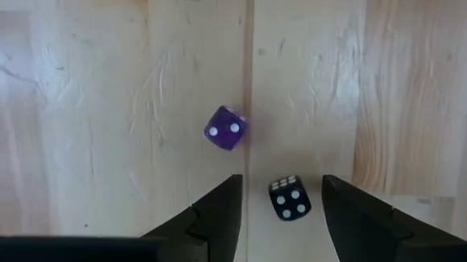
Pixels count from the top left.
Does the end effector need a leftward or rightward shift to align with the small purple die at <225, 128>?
Left
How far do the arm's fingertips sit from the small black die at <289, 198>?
0.8 cm
